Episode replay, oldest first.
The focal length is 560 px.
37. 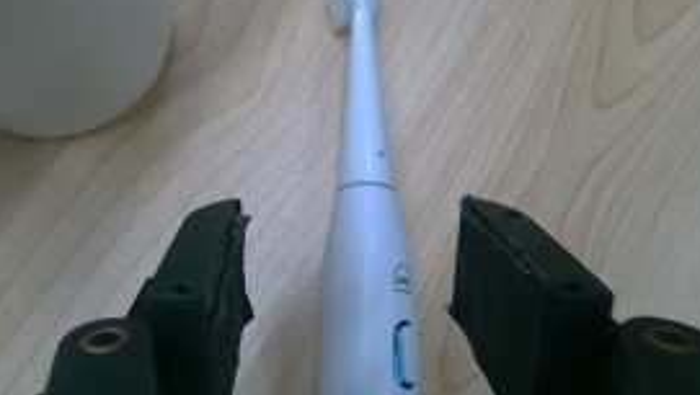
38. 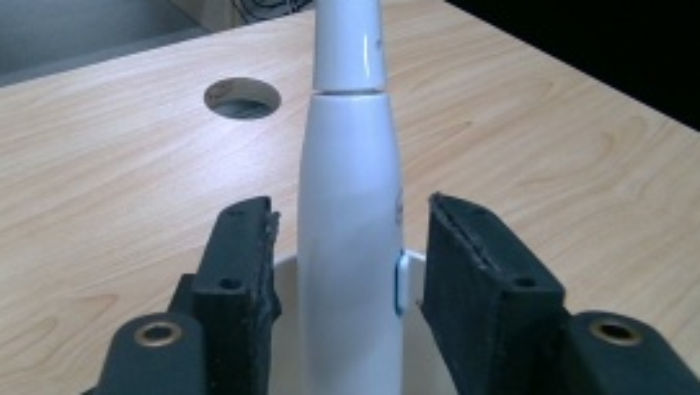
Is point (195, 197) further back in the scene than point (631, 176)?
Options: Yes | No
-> No
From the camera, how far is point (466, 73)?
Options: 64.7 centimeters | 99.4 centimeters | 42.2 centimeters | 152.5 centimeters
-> 42.2 centimeters
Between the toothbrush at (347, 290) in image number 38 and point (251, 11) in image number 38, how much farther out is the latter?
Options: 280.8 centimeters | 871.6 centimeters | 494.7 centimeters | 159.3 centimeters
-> 159.3 centimeters
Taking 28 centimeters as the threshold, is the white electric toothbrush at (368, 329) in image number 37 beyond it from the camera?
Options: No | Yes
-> No
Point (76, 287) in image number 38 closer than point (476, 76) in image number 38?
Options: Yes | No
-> Yes
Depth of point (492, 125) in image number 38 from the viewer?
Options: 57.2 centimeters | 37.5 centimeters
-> 37.5 centimeters
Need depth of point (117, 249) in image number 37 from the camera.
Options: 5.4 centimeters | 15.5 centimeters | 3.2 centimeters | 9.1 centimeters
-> 15.5 centimeters
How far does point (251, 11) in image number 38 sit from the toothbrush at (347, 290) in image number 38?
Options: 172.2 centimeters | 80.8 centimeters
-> 172.2 centimeters
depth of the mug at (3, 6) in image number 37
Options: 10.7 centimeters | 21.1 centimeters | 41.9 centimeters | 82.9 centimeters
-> 10.7 centimeters
